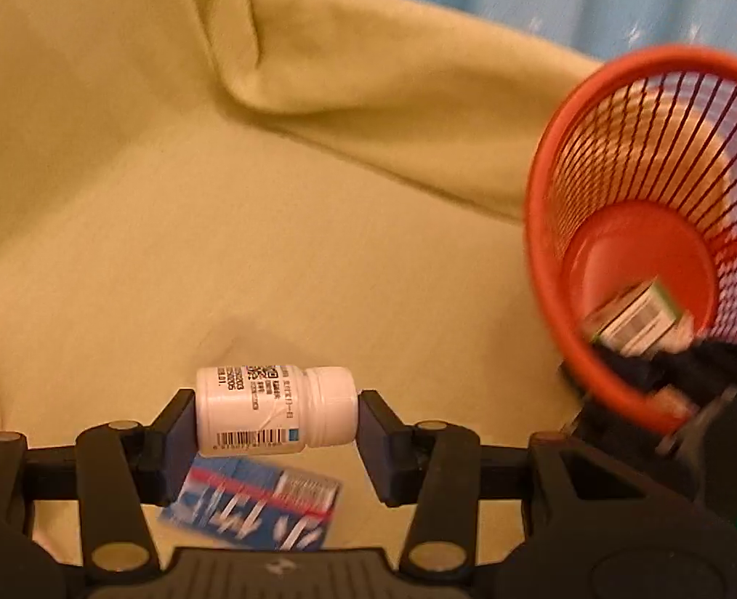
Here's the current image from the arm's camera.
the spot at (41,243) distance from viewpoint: 37.4 centimeters.
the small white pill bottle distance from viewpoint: 13.1 centimeters.
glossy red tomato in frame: N.
